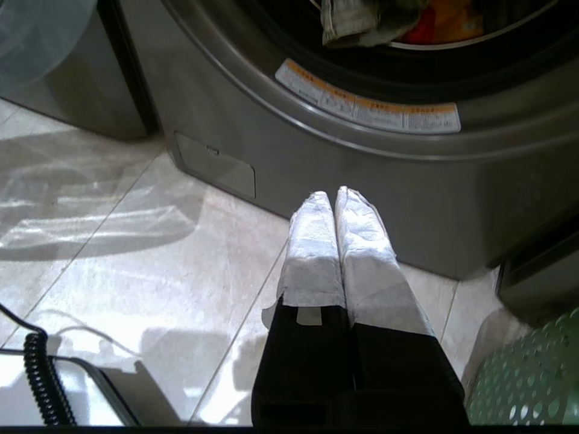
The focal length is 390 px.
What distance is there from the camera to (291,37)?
1.553 ft

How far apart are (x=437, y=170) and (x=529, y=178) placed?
0.105 m

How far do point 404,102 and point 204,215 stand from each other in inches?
17.85

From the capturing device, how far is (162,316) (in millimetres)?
679

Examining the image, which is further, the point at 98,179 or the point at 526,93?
the point at 98,179

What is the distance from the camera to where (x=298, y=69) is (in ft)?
1.625

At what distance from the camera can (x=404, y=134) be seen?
49.0 cm

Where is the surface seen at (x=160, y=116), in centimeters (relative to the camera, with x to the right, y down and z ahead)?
(-21.8, -17.2, 67.1)

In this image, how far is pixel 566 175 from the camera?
42.8 centimetres

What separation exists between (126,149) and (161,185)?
0.123 m

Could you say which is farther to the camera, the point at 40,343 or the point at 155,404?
the point at 155,404

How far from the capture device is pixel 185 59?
1.714 feet

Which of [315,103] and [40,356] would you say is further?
[315,103]

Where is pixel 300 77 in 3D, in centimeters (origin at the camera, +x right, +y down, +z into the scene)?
(1.4, -17.9, 50.1)

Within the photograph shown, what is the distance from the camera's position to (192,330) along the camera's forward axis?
0.672m

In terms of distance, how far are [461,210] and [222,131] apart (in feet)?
1.236

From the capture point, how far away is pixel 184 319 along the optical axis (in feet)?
2.228
